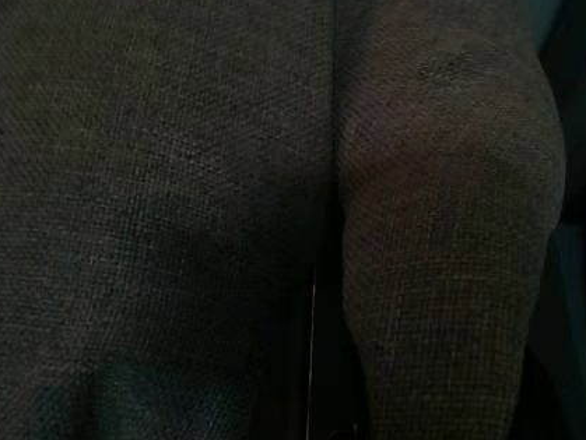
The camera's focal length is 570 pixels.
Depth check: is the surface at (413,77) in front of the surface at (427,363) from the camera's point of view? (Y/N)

N

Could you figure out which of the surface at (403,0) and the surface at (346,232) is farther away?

surface at (403,0)

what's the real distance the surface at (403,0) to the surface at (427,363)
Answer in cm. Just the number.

7.6

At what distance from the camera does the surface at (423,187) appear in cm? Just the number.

8.4

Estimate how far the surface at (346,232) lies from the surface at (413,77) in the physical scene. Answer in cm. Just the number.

3.4

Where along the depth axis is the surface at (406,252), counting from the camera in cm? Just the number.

7.8

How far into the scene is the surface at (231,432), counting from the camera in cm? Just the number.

8.3

